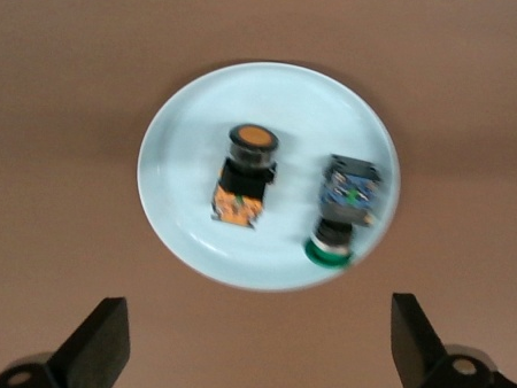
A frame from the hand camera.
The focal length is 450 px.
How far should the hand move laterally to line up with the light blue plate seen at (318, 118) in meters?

Right by 0.030 metres

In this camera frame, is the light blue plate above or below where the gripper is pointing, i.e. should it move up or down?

Up

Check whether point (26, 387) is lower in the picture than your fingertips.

Yes

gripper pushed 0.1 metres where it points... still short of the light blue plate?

Yes

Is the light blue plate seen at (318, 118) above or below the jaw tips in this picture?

Above

